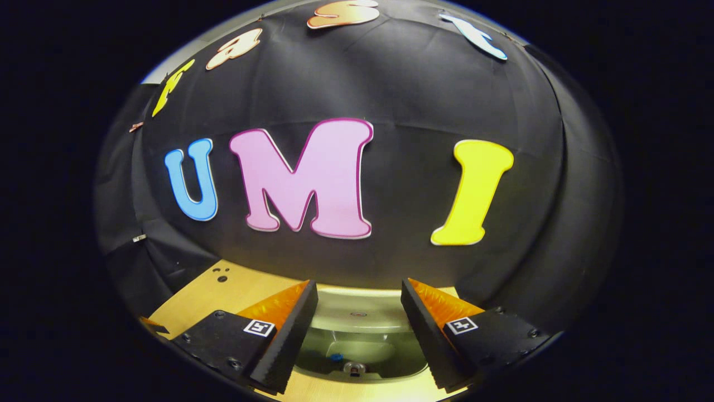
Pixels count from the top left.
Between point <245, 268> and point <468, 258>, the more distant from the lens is point <245, 268>.
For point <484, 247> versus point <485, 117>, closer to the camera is point <485, 117>.
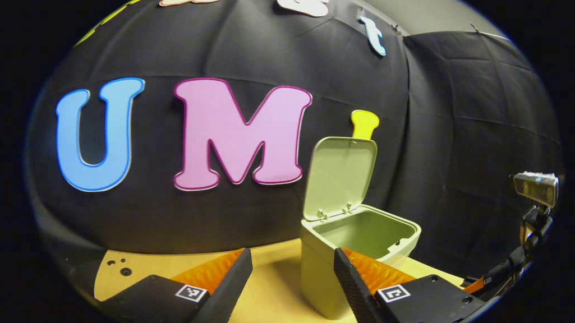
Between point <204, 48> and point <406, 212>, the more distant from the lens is point <406, 212>.
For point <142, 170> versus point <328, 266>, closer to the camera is point <328, 266>.
